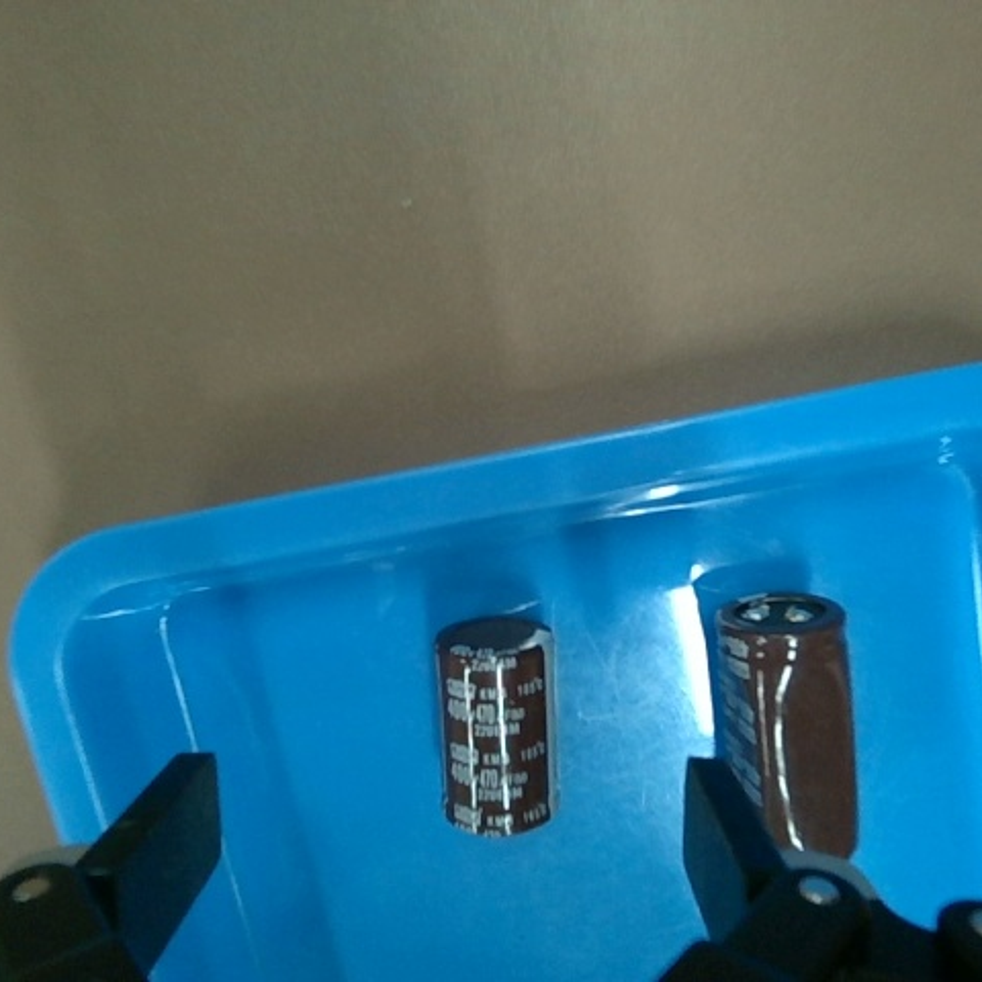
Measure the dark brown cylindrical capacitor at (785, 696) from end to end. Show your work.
Actual span: about 6.0 cm
Opposite edges: (782, 593), (791, 845)
Span in pixels = sqrt((791 - 782)^2 + (845 - 593)^2) = 252 px
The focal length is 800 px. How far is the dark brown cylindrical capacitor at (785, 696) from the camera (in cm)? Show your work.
Distance from the camera = focal length * actual span / span in pixels = 800 * 6.0 / 252 = 19.0 cm
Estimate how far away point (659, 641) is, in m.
0.209
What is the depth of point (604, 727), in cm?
21.4
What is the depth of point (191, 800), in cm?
13.8
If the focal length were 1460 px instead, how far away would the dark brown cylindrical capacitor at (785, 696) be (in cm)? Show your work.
Distance from the camera = focal length * actual span / span in pixels = 1460 * 6.0 / 252 = 34.8 cm
